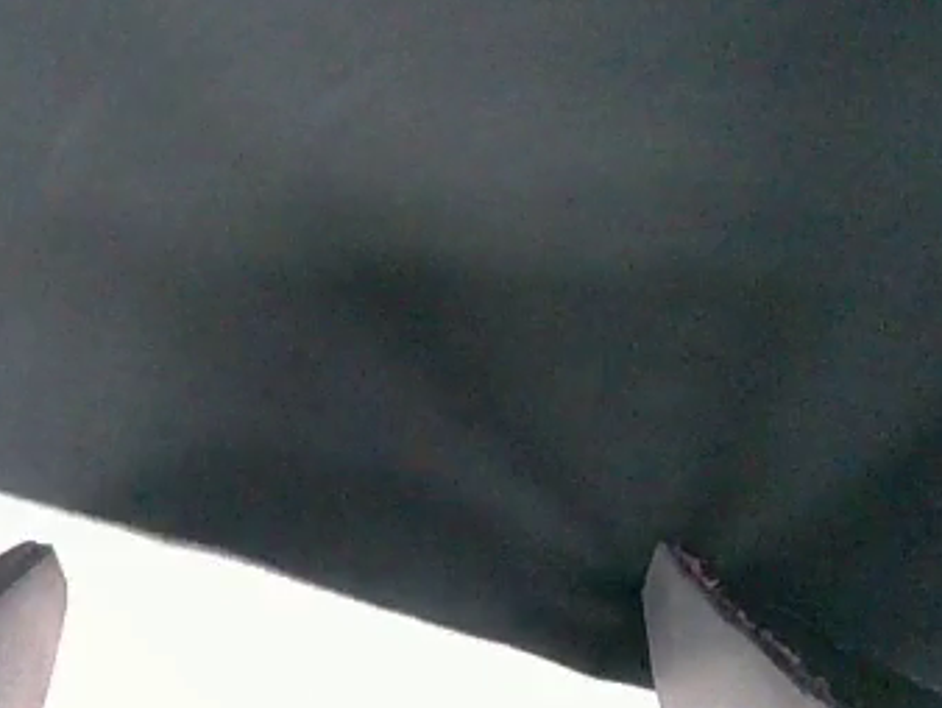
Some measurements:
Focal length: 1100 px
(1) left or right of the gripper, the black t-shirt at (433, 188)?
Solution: right
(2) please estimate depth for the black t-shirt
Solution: 128 mm
